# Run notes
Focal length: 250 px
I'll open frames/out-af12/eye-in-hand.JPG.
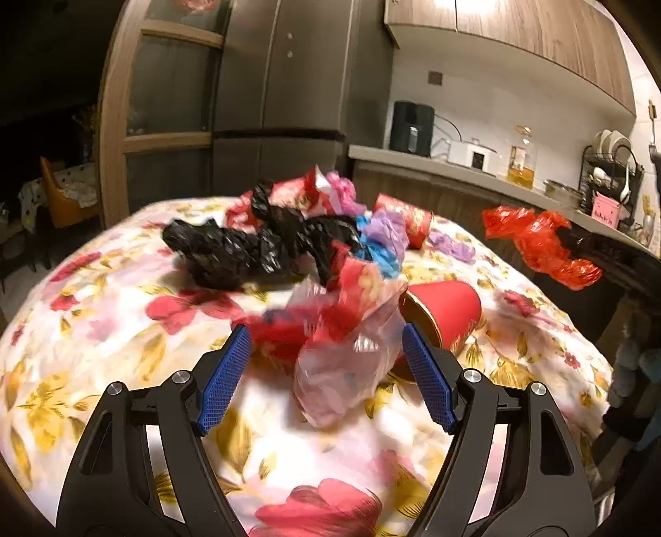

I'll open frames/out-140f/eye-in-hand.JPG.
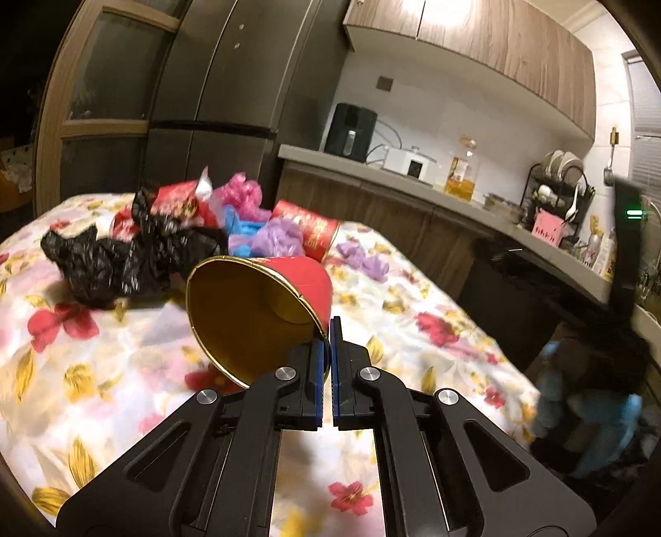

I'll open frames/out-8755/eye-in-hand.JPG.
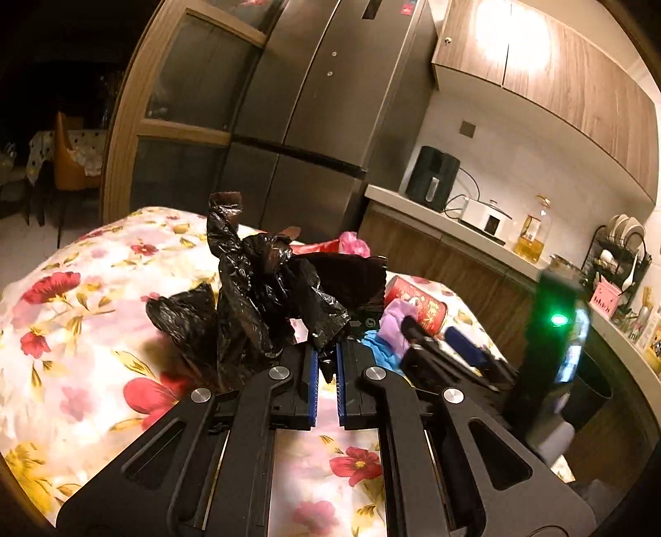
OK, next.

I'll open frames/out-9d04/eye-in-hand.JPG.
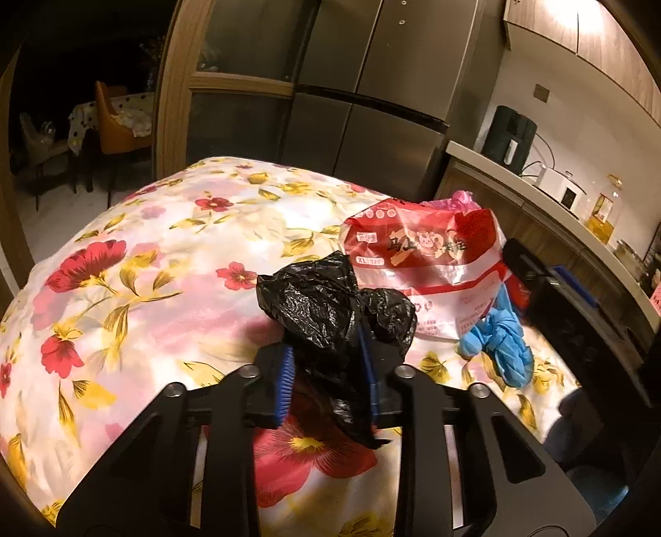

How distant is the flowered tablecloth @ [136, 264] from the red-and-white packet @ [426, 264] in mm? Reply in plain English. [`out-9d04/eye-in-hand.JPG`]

Close to 231 mm.

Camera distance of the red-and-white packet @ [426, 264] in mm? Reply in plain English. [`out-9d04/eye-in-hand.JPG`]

About 196 mm.

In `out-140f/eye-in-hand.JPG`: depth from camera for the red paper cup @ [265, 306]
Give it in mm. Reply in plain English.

About 163 mm from the camera.

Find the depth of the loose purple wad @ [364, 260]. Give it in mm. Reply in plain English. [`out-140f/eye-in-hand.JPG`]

It's about 416 mm away.

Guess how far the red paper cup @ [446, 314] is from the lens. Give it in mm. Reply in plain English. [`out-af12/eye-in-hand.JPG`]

It's 143 mm away.

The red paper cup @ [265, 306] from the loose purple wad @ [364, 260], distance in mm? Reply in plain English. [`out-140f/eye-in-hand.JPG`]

It's about 275 mm.

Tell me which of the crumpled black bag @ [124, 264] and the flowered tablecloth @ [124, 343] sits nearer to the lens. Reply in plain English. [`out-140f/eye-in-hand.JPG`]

Going with the flowered tablecloth.

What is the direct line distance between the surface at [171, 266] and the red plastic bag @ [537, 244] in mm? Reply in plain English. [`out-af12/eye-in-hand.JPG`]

Estimated: 352 mm.

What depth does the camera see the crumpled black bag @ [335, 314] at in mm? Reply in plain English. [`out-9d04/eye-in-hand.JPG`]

About 111 mm.

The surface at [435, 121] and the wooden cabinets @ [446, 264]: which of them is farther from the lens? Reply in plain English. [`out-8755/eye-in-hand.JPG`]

It would be the surface at [435, 121].

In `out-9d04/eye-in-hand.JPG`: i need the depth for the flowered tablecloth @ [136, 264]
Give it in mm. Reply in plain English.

153 mm.

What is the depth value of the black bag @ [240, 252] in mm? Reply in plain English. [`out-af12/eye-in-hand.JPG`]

Somewhere near 199 mm.

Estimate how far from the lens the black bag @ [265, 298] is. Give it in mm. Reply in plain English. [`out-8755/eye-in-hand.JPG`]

About 122 mm.

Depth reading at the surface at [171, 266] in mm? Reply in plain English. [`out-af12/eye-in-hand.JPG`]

227 mm, roughly.

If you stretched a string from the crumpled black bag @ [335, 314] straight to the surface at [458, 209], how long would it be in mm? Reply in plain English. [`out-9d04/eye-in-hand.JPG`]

They're about 263 mm apart.

